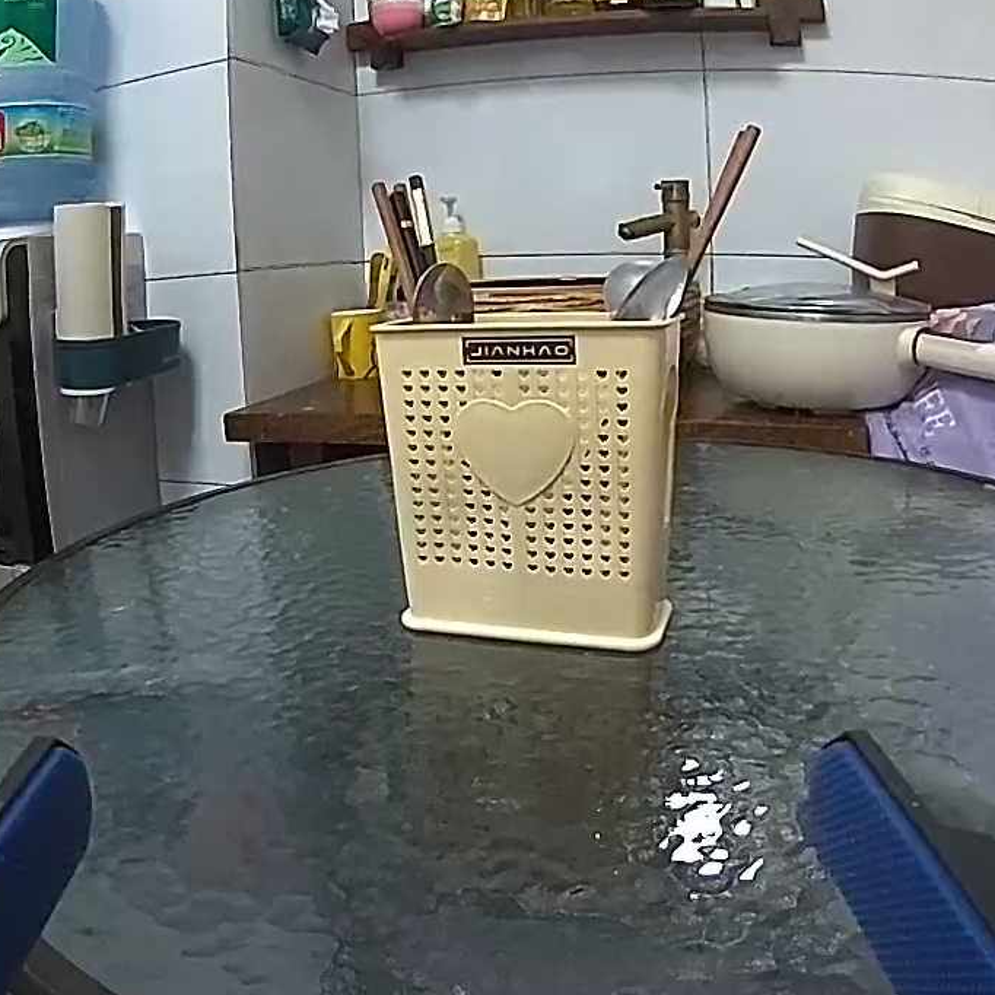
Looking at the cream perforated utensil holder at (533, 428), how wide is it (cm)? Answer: approx. 13.4 cm
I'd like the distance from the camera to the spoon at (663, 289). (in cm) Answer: approx. 40.8 cm
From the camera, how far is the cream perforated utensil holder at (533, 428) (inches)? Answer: approx. 16.0 in
